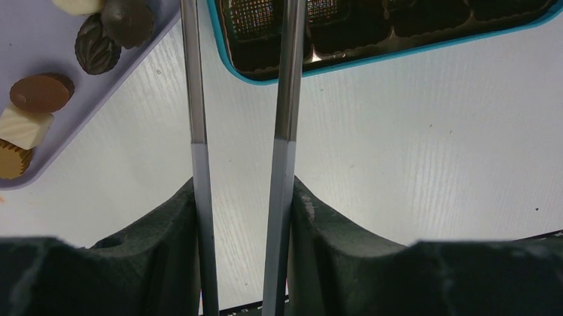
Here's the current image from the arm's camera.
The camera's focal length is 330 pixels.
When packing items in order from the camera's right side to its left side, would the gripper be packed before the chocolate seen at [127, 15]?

yes

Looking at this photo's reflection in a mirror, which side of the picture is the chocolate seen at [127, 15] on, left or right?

right

